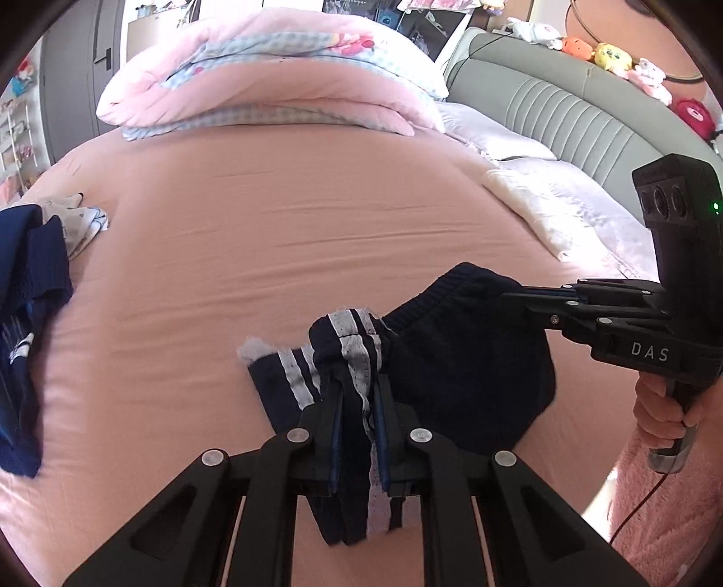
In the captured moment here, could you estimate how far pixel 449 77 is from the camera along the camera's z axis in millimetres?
1151

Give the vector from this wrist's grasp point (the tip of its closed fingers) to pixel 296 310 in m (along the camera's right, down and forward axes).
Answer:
(-0.057, -0.031, 0.122)

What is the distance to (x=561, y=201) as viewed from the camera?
54.7 centimetres

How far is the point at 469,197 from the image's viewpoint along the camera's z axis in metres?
0.47

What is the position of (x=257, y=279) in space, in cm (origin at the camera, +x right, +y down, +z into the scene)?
(-10.2, -2.8, 26.9)

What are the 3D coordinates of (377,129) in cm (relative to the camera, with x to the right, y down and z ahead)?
(4.6, -45.0, 61.3)

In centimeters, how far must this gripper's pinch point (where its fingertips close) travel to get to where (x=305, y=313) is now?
13.5

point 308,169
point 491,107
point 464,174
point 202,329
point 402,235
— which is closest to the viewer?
point 202,329

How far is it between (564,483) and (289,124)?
32.58 inches

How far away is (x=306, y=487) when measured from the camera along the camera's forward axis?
6.4 centimetres

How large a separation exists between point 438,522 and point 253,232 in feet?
1.09

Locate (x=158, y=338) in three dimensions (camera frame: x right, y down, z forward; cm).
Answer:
(-17.9, 2.9, 20.5)

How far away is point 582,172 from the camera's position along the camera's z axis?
2.224 ft

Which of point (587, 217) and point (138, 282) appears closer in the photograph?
point (138, 282)

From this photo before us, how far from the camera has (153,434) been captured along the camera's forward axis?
15.5 cm

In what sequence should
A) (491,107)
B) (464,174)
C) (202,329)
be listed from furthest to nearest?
(491,107) → (464,174) → (202,329)

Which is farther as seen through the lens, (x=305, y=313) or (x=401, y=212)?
(x=401, y=212)

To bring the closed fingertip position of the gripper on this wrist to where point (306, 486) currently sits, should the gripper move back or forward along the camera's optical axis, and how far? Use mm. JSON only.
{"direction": "back", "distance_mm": 67}

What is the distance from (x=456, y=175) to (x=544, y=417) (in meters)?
0.50

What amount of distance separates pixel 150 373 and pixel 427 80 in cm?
84.8

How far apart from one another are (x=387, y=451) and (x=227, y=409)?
0.524 feet

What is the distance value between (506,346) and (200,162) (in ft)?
1.82

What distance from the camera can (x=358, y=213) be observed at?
0.37 meters

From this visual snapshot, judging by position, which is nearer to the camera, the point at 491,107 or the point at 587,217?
the point at 587,217

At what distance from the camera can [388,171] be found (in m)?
0.48

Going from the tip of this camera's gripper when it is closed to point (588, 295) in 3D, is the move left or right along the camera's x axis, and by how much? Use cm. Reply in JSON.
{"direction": "right", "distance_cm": 16.8}

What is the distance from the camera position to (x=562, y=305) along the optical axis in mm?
142
